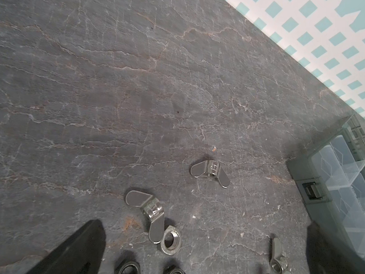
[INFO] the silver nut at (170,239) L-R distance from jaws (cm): 3.4 left
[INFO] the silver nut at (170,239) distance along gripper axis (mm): 83
